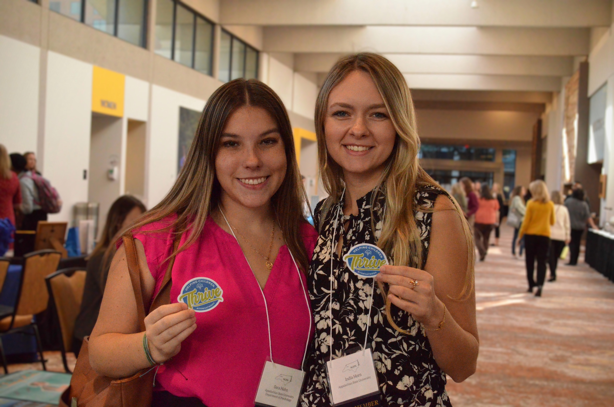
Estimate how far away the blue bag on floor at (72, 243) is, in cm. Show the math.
Edges: (71, 227), (74, 257)
Physical span ≈ 34.0 cm
Apparent span = √((74 − 71)² + (257 − 227)²) = 30 px
Focal length ≈ 570 px
Distance = focal length × physical span ÷ apparent span = 570 × 34.0 ÷ 30 = 646.0 cm
